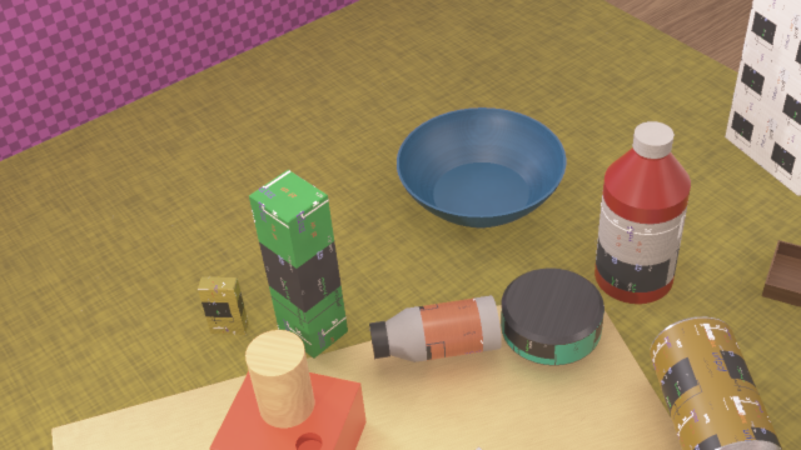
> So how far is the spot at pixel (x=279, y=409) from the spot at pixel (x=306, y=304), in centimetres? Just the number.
10.7
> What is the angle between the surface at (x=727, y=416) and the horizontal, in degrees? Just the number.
10
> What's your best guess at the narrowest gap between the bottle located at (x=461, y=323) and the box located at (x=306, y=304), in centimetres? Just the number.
2.6
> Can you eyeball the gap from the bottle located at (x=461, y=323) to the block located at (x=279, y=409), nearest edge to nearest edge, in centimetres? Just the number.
4.9
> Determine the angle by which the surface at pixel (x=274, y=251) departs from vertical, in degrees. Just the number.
0
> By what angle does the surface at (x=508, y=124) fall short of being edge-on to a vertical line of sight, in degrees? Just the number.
29
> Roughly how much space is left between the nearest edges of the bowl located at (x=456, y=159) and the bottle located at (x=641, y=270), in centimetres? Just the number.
5.8
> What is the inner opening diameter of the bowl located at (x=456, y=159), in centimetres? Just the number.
15.5
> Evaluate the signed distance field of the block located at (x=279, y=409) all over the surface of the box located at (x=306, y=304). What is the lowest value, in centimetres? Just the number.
4.9
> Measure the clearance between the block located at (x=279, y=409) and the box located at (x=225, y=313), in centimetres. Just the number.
7.3
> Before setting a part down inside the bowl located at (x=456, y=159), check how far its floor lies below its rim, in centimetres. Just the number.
4.3
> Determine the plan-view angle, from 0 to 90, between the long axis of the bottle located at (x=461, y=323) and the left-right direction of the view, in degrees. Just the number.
8
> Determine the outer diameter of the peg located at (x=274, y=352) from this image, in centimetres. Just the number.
4.2
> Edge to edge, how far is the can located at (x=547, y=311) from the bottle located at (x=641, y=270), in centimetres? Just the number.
2.2
